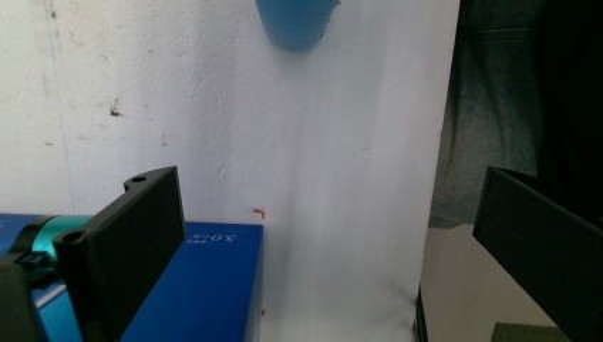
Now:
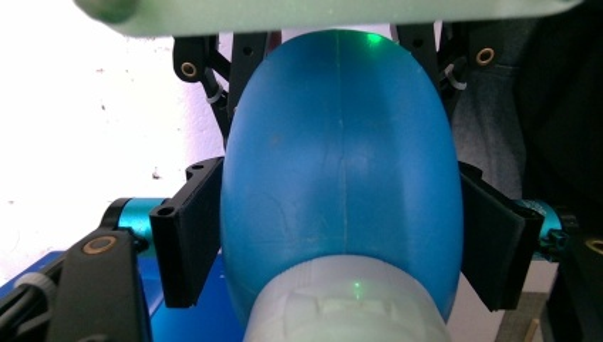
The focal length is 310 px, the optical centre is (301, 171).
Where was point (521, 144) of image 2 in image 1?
[536, 116]
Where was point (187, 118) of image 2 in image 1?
[162, 38]
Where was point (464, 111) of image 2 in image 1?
[471, 83]
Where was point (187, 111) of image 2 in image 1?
[163, 29]
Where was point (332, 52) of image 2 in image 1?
moved
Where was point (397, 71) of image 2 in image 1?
moved
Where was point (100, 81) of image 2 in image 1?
out of view
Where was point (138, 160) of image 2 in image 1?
[94, 89]
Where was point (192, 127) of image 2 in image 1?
[168, 50]
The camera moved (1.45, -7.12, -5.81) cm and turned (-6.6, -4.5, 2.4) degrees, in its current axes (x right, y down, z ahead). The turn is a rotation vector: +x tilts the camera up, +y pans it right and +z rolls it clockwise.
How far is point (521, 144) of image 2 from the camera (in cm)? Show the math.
Same point in image 1: (536, 116)
Lens distortion: small
Corrected for the turn = (536, 116) rotated by (6.6, 4.5, -2.4) degrees = (582, 62)
Parallax in y = 62 − 144 = -82 px
Pixels from centre = 62 − 171 = -109 px
Depth = (focal length × move down − pixels from centre × move ahead) / parallax = (310 × (-7.12) − (-109) × (-5.81)) / (-82) = (-2207.2 − 633.29) / (-82) = -2840.49 / (-82) = 34.6 cm
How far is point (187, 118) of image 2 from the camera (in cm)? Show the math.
Same point in image 1: (162, 38)
Lens distortion: small
Corrected for the turn = (162, 38) rotated by (6.6, 4.5, -2.4) degrees = (177, 4)
Parallax in y = 4 − 118 = -114 px
Pixels from centre = 4 − 171 = -167 px
Depth = (focal length × move down − pixels from centre × move ahead) / parallax = (310 × (-7.12) − (-167) × (-5.81)) / (-114) = (-2207.2 − 970.27) / (-114) = -3177.47 / (-114) = 27.9 cm
